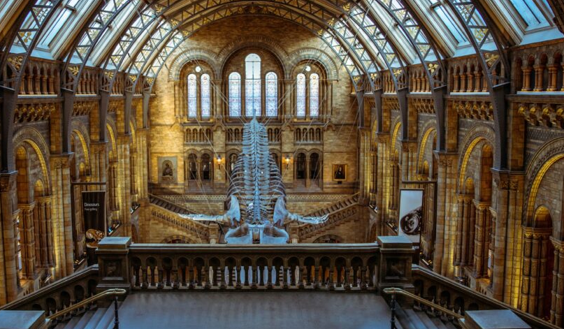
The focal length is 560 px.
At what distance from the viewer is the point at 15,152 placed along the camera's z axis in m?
16.4

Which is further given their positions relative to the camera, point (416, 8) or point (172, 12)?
point (172, 12)

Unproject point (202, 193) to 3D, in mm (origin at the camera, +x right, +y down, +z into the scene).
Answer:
(-5239, 1873, 36290)

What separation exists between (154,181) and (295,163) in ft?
30.9

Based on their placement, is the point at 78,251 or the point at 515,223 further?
the point at 78,251

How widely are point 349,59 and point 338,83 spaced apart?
1.71 m

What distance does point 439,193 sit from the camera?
797 inches

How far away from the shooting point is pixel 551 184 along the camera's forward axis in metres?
14.3

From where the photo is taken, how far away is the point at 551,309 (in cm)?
1493

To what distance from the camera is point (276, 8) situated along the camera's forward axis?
1323 inches

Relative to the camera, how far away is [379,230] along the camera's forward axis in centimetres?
2926

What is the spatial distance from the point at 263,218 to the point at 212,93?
1513 cm

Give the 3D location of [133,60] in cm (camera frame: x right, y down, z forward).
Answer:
(-735, -514, 2698)

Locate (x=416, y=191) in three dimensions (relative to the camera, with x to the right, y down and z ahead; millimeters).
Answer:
(4769, 961, 20169)

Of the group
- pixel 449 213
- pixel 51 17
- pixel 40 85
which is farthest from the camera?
pixel 449 213

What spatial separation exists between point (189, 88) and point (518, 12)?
83.4 feet

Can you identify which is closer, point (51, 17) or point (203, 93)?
point (51, 17)

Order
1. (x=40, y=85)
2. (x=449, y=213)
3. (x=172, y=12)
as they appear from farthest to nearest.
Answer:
(x=172, y=12) > (x=449, y=213) > (x=40, y=85)

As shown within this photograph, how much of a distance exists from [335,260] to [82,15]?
12.5 m

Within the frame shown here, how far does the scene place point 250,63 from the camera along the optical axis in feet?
118

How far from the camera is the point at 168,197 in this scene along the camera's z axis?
3621 cm

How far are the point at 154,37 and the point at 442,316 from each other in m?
24.6

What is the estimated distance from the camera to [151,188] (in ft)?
120
